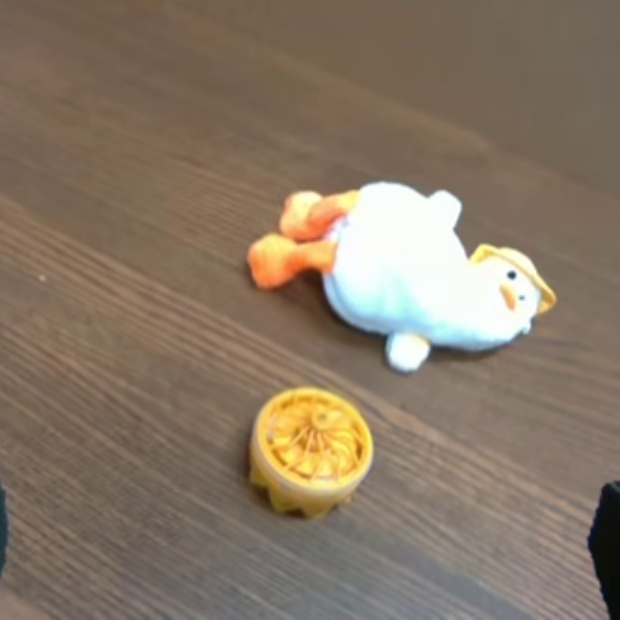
the small orange disc, width
Answer in cm. Leave out the unit.
5.1
the depth at the small orange disc, in cm? Leave out the unit.
24.6
For this image, determine the depth of the duck plush. Answer in cm. Leave out the unit.
30.8
